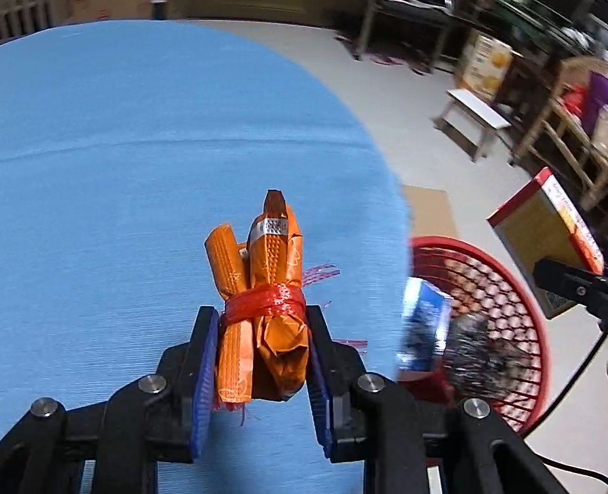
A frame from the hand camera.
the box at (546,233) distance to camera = 7.1 inches
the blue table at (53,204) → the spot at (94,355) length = 5.7 inches
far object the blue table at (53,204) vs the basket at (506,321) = the basket
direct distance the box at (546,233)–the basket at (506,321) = 9.3 inches
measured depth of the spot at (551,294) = 7.4 inches
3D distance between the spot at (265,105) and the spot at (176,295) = 10.0 inches
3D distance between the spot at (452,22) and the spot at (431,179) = 50.3 inches
